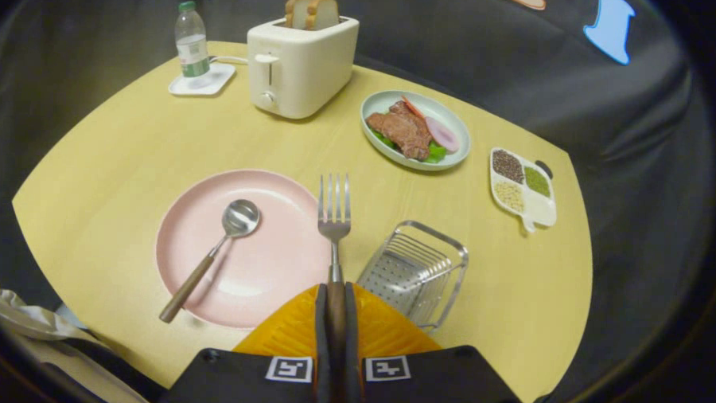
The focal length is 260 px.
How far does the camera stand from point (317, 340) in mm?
87

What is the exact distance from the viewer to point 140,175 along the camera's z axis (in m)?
0.30

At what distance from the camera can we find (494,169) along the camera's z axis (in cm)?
39.9

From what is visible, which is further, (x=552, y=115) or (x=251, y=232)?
(x=552, y=115)

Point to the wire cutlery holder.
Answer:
(414, 272)

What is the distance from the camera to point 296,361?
0.07m

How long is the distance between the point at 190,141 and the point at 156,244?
21.9 cm

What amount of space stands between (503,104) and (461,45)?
0.697 ft

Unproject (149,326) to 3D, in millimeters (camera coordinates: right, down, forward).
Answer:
(-240, 180, 197)

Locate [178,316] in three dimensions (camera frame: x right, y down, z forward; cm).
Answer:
(-20.0, 15.8, 21.8)

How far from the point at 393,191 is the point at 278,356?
0.31 meters

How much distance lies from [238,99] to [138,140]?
0.708 ft

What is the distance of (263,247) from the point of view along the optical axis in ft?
0.92

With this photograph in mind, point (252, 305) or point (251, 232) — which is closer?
point (252, 305)

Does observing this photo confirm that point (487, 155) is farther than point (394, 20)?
No

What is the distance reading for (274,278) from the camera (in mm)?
265

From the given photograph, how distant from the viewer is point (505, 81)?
0.52 meters

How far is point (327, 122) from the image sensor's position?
1.390 ft
